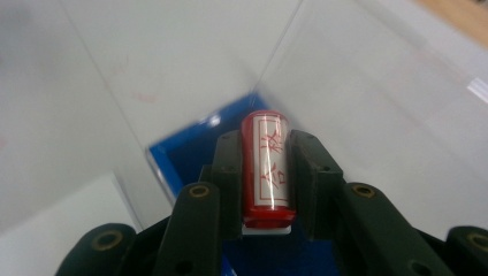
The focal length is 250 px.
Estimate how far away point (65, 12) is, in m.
0.230
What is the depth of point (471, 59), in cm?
22.6
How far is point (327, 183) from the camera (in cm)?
7.3
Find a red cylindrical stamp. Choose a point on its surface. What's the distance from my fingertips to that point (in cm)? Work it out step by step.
Where the fingertips would meet: pixel (263, 152), depth: about 11.2 cm
Red cylindrical stamp: pixel (268, 212), depth: about 8.3 cm
Ahead = object depth - fingertip depth = 8.3 - 11.2 = -2.9 cm
Right of the fingertips: about 0.0 cm
Down from the fingertips: about 1.8 cm
Straight-line distance = sqrt(ahead^2 + right^2 + down^2) = sqrt((-2.9)^2 + 0.0^2 + 1.8^2) = 3.4 cm
